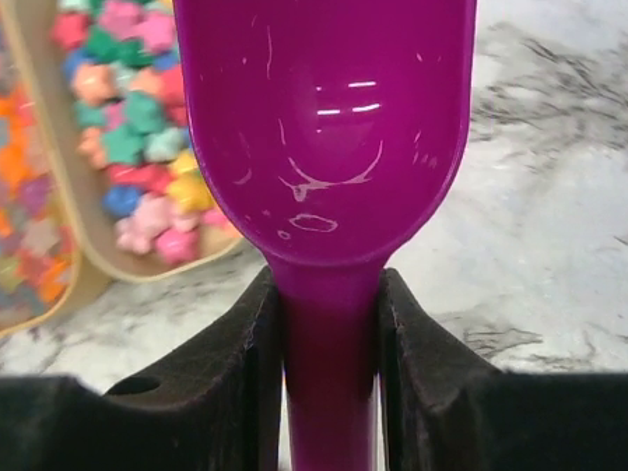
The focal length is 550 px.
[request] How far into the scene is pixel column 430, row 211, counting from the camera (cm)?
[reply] Pixel column 430, row 211 sits about 11.2 centimetres away.
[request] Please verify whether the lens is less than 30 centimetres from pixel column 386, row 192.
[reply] Yes.
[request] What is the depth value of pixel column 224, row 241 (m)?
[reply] I'd say 0.299 metres.
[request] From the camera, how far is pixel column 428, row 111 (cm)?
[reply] It's 10.9 centimetres away.
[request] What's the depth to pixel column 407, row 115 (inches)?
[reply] It's about 4.3 inches away.
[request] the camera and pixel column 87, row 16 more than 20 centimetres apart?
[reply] Yes.
